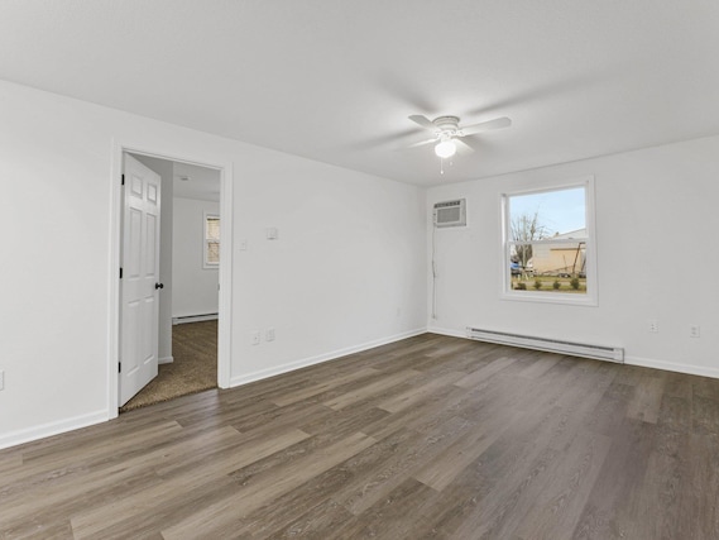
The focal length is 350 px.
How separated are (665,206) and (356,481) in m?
4.14

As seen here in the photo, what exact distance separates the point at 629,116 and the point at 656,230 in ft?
5.00

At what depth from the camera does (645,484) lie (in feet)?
6.15

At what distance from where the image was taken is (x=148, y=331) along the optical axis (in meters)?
3.40

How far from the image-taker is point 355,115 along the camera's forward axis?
2.88 meters

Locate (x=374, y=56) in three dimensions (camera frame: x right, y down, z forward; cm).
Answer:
(9, -125, 206)

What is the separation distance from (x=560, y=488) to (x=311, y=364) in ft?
8.97

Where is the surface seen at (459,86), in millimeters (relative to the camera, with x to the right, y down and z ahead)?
(681, -1255, 2409)

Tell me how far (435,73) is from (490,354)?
3.38 metres

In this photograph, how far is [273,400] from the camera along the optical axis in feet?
9.97

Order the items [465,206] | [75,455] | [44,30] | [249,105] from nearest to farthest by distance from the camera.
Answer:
[44,30]
[75,455]
[249,105]
[465,206]

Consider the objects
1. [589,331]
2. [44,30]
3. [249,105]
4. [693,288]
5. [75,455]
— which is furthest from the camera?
[589,331]

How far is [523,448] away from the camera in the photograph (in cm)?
226

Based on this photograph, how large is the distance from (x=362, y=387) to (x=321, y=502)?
161 cm

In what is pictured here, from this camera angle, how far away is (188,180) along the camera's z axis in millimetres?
5551

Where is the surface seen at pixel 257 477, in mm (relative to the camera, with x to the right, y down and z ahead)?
(-572, 1153, 1950)

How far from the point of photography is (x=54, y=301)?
2458mm

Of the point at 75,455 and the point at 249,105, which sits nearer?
the point at 75,455

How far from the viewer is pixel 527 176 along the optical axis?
15.4ft

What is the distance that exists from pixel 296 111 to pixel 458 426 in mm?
2713

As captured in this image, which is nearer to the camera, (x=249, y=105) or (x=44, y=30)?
(x=44, y=30)

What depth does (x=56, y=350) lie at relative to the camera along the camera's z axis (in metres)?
2.46

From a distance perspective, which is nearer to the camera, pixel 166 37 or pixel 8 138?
pixel 166 37
